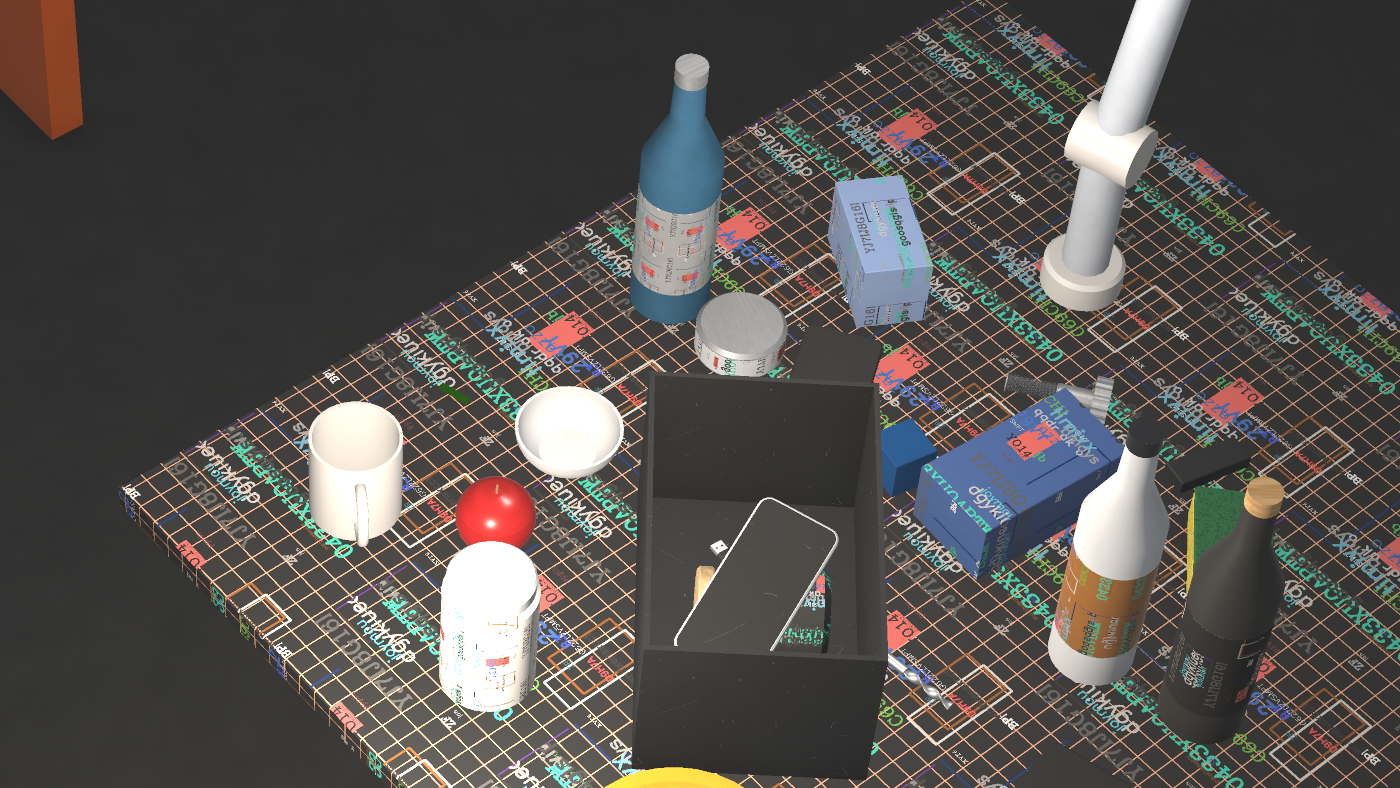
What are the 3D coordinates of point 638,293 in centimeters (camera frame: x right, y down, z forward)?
(-5.7, -9.4, 346.8)

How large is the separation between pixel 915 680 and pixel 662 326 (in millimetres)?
459

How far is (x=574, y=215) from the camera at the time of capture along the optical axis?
4419mm

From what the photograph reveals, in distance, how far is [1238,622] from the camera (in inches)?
121.06

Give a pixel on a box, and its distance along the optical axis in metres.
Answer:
(1016, 482), 3.293 metres

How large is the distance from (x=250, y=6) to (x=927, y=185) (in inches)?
50.81

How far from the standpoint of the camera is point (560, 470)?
3.31m

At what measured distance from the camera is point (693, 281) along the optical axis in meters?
3.44

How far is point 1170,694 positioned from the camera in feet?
10.46

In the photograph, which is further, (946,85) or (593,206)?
(593,206)

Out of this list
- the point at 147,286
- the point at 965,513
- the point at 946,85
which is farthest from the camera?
the point at 147,286

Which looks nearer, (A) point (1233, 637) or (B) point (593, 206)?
(A) point (1233, 637)

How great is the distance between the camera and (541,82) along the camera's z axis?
4.56 meters

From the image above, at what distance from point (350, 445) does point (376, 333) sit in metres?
0.98

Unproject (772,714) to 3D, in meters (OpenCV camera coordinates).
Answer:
(0.060, 0.266, 3.085)

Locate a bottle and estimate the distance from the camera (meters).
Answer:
(1112, 566), 3.114 meters

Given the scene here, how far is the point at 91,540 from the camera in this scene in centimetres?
405.0

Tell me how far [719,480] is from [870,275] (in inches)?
10.35

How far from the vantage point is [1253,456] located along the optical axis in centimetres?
342.5
